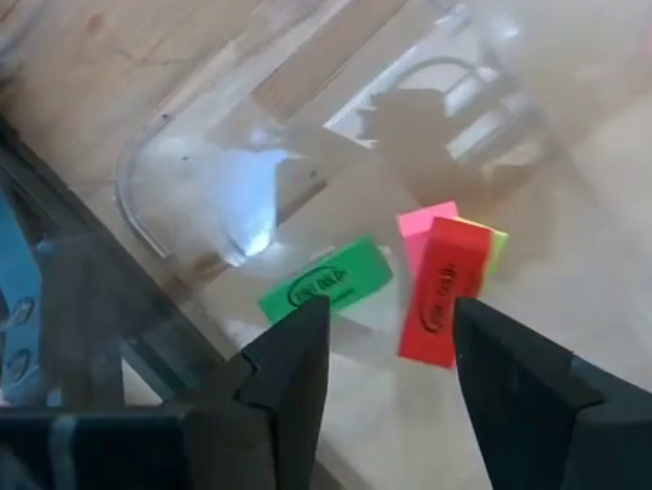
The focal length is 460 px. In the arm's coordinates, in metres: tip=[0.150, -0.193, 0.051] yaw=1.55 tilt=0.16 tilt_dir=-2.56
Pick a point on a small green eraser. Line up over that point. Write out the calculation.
Small green eraser: at (352, 271)
Spot straight below the gripper: (400, 250)
Error right in the picture ~ -0.019 m
Error up in the picture ~ -0.007 m
Picture right, in the arm's axes = (cos(yaw), sin(yaw)) = (cos(1.55), sin(1.55)) = (0.021, 1.000)
Picture up, in the arm's axes = (-sin(yaw), cos(yaw)) = (-1.000, 0.021)
Move = error right * picture right + error up * picture up = -0.019 * (0.021, 1.000) + (-0.007) * (-1.000, 0.021) = (0.007, -0.019) m
New position = tip + move = (0.150, -0.193) + (0.007, -0.019) = (0.157, -0.212) m
Length of the move = sqrt(0.007**2 + (-0.019)**2) = 0.02025 m
Lined up to begin with (within 0.02 m)? 0.02025 >= 0.02, so no
